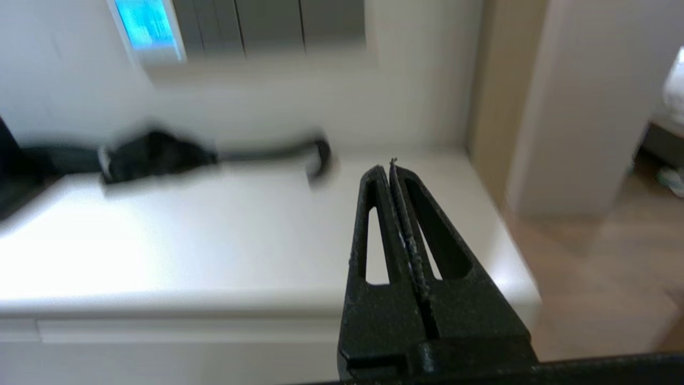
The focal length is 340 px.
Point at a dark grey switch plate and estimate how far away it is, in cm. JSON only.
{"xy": [269, 16], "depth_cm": 48.1}
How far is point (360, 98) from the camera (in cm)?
55.2
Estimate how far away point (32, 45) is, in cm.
52.7
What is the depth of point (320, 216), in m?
0.41
